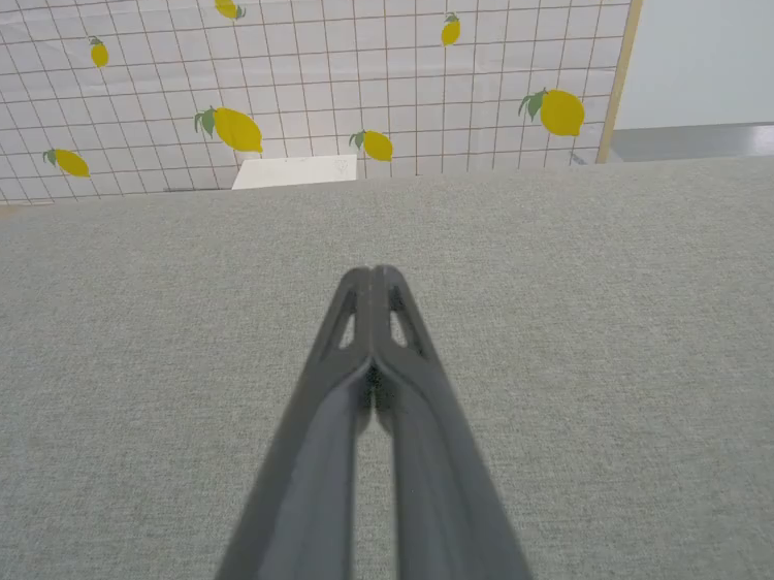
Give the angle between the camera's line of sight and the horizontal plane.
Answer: 42°
